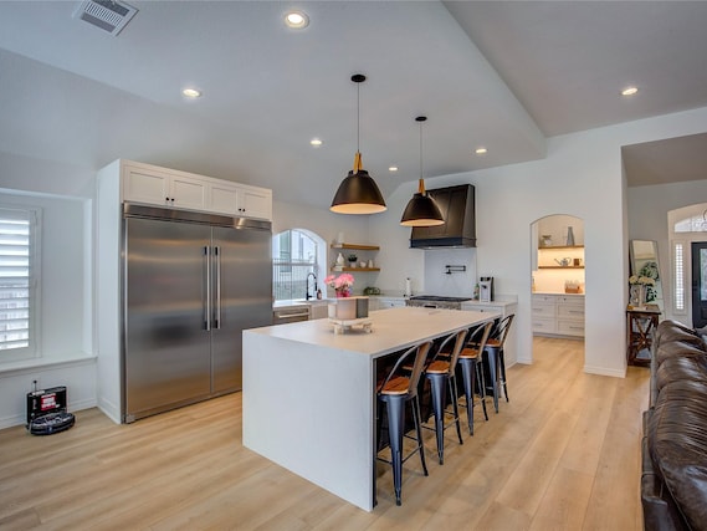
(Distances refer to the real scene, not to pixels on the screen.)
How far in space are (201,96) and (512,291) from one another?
485 centimetres

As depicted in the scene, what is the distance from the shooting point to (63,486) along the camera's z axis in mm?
2481

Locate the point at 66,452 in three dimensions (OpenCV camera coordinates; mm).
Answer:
(-2250, 1459, 2942)

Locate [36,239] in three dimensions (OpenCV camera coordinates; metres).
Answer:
(-3.10, -0.26, 3.67)

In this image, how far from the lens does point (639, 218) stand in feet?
23.7

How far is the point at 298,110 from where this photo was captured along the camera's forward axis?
12.3ft

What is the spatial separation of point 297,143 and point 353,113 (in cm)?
109

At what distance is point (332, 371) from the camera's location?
7.94ft

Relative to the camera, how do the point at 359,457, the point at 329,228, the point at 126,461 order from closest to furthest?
1. the point at 359,457
2. the point at 126,461
3. the point at 329,228

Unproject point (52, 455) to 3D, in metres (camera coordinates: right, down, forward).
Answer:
(-2.31, 1.46, 2.89)

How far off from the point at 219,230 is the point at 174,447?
2.17 meters

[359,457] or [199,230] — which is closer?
[359,457]

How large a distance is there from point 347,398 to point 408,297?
4304mm

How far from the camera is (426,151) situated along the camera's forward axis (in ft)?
16.9

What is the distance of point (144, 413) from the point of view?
11.8ft

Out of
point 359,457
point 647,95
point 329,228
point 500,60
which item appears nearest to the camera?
point 359,457

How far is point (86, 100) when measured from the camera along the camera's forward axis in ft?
10.4

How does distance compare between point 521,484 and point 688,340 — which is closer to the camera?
point 521,484

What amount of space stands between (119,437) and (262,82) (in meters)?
3.24

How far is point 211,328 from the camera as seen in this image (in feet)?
13.4

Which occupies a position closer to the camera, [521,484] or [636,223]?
[521,484]

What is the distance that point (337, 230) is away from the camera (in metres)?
6.83

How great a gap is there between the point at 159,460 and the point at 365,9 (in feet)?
11.2
